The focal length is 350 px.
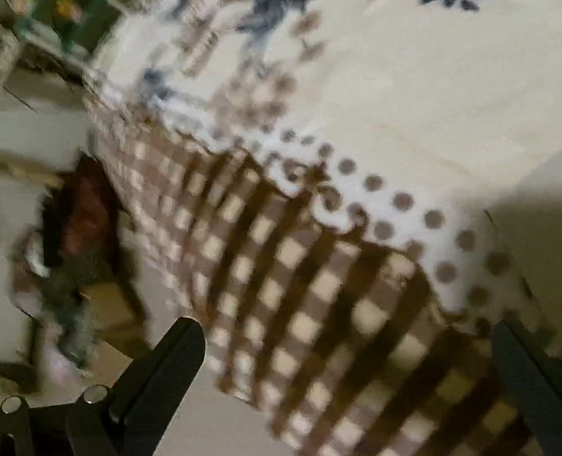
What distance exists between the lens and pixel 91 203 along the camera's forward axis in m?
1.126

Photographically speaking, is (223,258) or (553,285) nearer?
(553,285)

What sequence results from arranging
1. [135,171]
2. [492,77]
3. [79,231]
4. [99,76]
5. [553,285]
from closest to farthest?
[553,285] < [492,77] < [135,171] < [99,76] < [79,231]

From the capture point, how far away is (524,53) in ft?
0.444

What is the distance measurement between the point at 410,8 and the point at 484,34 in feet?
0.188

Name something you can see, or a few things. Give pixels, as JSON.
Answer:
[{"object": "green box", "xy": [65, 8]}]

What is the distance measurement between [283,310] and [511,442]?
132 mm

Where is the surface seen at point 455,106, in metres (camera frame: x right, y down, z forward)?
(0.088, -0.063, 0.155)

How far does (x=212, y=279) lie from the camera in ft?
0.719

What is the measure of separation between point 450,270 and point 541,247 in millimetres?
43

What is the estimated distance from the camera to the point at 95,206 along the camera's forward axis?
3.672 ft

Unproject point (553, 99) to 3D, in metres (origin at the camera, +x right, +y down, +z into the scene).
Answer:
(0.130, -0.064, 0.123)

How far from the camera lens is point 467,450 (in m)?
0.115

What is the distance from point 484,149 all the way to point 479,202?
0.027 meters

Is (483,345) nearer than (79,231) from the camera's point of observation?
Yes

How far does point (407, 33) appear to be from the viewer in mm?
182

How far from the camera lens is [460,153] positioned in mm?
149

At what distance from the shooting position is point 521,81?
0.135 m
